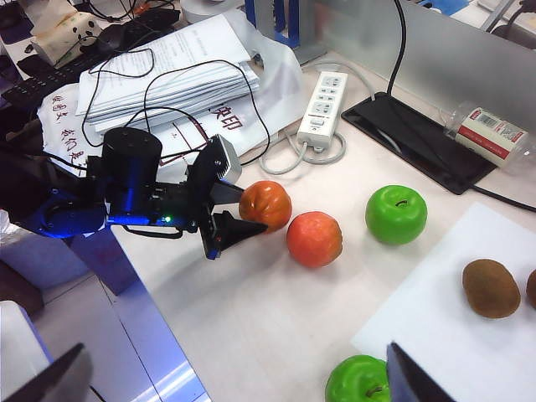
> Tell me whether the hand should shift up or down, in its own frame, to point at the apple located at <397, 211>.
Down
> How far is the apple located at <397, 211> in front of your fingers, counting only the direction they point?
35.5 centimetres
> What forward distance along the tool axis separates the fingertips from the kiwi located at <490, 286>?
27.0 centimetres
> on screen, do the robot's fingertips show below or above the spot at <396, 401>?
Above
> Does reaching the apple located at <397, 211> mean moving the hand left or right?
Right
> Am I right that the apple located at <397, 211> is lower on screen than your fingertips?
No
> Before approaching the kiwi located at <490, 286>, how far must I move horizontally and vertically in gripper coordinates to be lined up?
Right: 25.6 centimetres and down: 23.7 centimetres
